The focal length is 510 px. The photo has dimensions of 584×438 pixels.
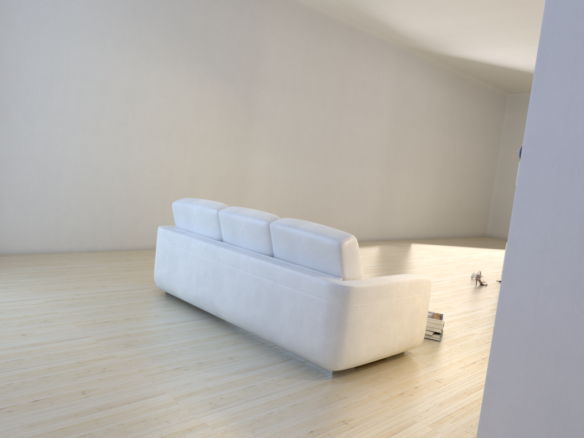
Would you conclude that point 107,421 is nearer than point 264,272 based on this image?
Yes

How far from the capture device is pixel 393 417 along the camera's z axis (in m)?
2.56

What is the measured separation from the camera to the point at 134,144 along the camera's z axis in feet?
19.2

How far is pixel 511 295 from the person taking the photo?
2168mm

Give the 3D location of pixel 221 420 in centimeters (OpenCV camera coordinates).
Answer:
(-33, 93, 234)

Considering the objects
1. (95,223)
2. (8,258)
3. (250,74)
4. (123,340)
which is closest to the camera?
(123,340)

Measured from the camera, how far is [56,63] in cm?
515

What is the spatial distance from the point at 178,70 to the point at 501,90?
891 centimetres

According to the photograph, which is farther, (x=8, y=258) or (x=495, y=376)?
(x=8, y=258)

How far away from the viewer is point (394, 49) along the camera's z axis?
9.03m

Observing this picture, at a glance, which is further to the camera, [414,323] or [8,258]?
[8,258]

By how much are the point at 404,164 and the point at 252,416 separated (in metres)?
8.03

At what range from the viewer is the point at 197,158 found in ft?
21.3

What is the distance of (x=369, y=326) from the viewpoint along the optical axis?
299 cm

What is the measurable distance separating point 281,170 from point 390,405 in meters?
5.20

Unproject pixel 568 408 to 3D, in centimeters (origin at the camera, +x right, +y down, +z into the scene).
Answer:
(110, 75, 200)

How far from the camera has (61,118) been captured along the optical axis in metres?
5.26

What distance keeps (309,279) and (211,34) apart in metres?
4.45

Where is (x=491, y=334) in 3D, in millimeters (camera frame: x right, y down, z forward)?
(1663, 964, 4220)

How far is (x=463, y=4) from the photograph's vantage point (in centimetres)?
670

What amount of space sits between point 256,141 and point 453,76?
5.52 meters

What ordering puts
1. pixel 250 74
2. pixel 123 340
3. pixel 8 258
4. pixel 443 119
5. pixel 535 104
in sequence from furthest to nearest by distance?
pixel 443 119
pixel 250 74
pixel 8 258
pixel 123 340
pixel 535 104

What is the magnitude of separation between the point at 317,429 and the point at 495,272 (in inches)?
228
